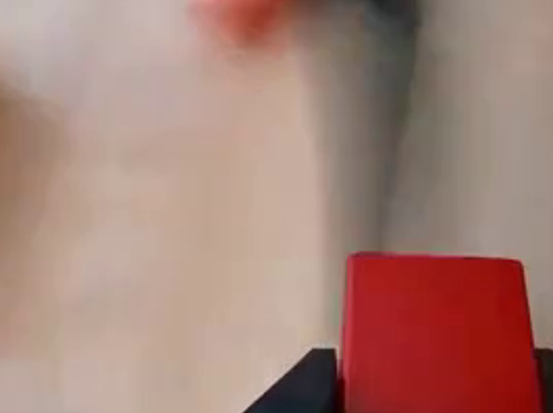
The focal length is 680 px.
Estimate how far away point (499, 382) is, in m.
0.09
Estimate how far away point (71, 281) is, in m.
0.30
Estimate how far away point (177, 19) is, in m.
0.37
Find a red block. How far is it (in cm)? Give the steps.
Location: (439, 370)
Endpoints: (341, 375), (537, 378)
Span in pixels = √((537 - 341)² + (378 - 375)²) = 196 px
Actual span ≈ 2.7 cm
Depth = focal length × actual span / span in pixels = 680 × 2.7 / 196 = 9.4 cm
